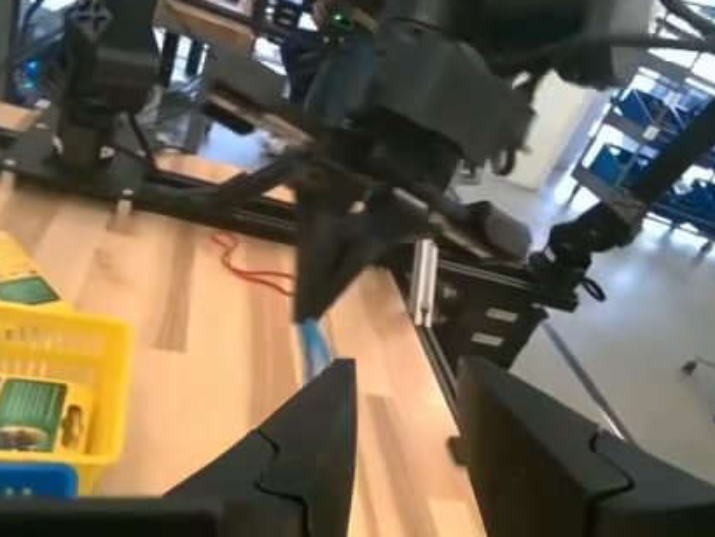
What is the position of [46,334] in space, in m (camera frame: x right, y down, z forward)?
(-0.191, 0.041, 0.346)

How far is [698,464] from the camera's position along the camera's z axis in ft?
7.213

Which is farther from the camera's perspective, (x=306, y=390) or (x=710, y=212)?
(x=710, y=212)

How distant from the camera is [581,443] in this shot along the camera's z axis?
69 mm

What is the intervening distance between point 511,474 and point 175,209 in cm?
58.4

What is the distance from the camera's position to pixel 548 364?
8.035 feet

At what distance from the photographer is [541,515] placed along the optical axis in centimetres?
6.9

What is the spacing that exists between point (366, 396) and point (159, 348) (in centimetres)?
17.1

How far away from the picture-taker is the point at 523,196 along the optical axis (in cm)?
411.1

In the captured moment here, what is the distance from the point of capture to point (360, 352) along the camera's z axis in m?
0.528

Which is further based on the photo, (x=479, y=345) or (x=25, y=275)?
(x=479, y=345)

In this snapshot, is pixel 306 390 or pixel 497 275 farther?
pixel 497 275

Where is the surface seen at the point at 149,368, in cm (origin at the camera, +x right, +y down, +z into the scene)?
(-15.3, 7.3, 41.4)

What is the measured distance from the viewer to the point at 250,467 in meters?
0.063

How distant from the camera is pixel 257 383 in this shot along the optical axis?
1.447 ft

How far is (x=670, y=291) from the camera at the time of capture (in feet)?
13.061

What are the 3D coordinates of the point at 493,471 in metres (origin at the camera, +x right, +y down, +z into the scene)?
(0.021, 0.031, 0.085)

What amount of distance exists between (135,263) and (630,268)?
418.2 centimetres

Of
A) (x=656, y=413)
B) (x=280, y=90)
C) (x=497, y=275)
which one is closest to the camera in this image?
(x=280, y=90)

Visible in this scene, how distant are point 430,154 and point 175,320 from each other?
0.289 m

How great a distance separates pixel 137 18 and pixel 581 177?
4.474m

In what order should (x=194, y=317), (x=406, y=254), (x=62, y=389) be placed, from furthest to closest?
(x=406, y=254)
(x=194, y=317)
(x=62, y=389)

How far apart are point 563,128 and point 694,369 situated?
2.052 m
